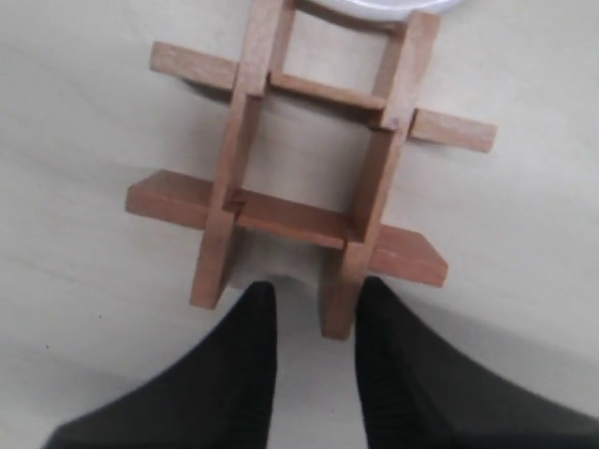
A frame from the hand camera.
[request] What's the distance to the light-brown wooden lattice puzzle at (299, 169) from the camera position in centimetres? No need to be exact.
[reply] 13
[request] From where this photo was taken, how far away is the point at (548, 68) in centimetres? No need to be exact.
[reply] 12
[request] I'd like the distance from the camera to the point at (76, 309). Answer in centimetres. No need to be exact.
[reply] 13
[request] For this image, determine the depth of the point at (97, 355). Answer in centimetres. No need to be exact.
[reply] 14
